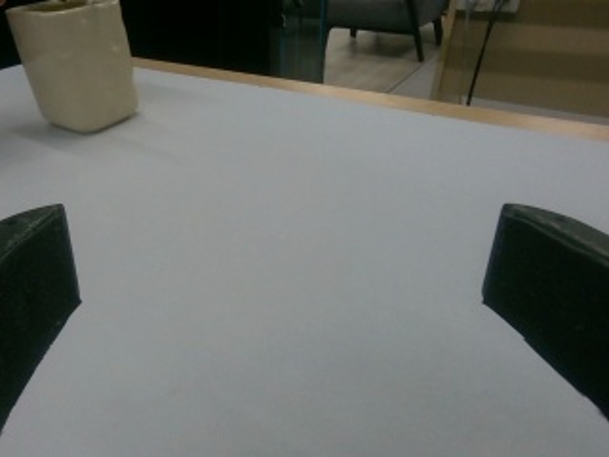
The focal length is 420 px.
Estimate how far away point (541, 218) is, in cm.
7.8
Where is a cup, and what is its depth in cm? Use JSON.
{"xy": [71, 37], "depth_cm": 35.1}
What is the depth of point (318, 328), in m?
0.198
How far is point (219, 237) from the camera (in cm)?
26.1
